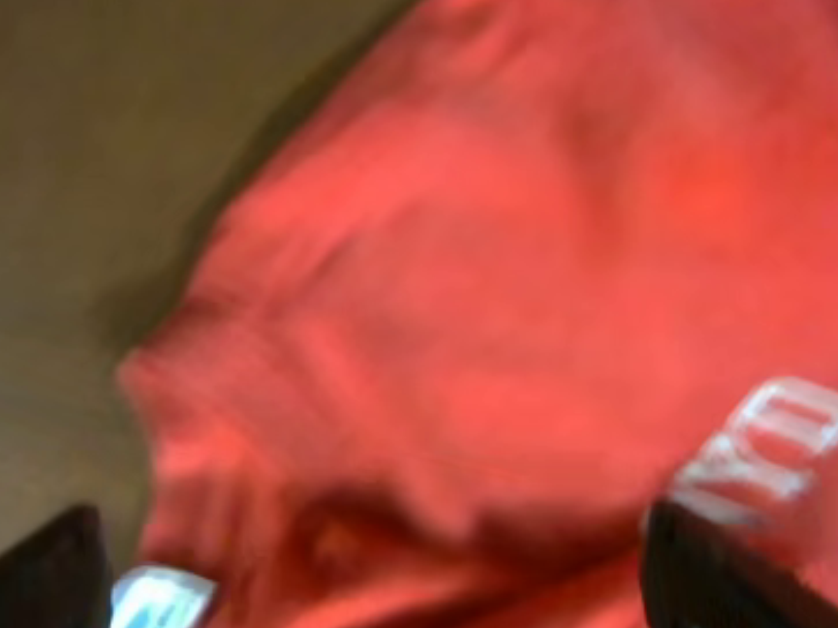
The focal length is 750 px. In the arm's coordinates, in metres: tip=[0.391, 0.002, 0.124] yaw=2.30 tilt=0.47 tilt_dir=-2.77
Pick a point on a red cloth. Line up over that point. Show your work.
Red cloth: at (672, 195)
Spot straight below the gripper: (302, 379)
Gap right in the image ≈ 0.121 m
Gap up in the image ≈ 0.058 m
Image right, in the arm's axes = (cos(yaw), sin(yaw)) = (cos(2.30), sin(2.30)) = (-0.666, 0.746)
Image up, in the arm's axes = (-sin(yaw), cos(yaw)) = (-0.746, -0.666)
Move = gap right × image right + gap up × image up = 0.121 × (-0.666, 0.746) + 0.058 × (-0.746, -0.666) = (-0.124, 0.052) m
Target = tip + move = (0.391, 0.002) + (-0.124, 0.052) = (0.267, 0.054) m
Distance to move = √((-0.124)² + 0.052²) = 0.134 m
Lined up already (within 0.02 m)? 0.134 ≥ 0.02, so no
